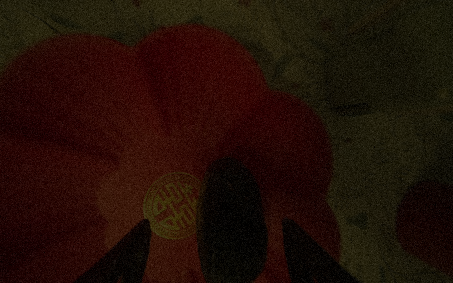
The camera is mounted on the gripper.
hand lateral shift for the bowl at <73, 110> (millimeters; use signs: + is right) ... -99
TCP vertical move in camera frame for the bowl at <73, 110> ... up
